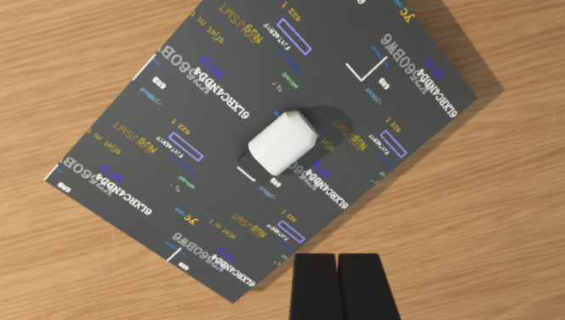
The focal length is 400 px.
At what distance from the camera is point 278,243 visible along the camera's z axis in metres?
0.298

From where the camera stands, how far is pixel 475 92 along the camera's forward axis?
27.4cm

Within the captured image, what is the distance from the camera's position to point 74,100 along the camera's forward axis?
26.3 cm

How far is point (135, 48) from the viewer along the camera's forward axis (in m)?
0.252

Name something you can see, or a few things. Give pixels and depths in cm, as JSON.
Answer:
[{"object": "book", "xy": [235, 91], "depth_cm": 25.0}, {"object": "plug", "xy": [277, 146], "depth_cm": 24.5}]

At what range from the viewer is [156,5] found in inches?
9.54

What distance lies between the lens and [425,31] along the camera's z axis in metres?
0.239

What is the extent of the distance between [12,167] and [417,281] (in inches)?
12.65

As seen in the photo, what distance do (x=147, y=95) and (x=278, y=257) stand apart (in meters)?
0.148

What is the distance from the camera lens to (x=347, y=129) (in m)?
0.263

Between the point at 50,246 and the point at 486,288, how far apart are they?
0.364 metres

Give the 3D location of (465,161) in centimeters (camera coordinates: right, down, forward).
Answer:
(13.8, 0.1, 29.6)

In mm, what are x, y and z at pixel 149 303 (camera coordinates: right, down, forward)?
(-109, 119, 336)

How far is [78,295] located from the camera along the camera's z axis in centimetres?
32.8

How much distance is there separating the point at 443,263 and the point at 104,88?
11.57 inches
